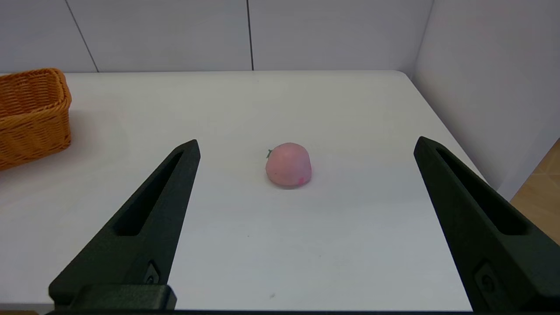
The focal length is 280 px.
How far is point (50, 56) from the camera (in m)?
0.670
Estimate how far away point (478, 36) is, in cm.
44.9
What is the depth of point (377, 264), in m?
0.277
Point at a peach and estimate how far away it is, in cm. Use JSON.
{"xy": [288, 164], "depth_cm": 34.0}
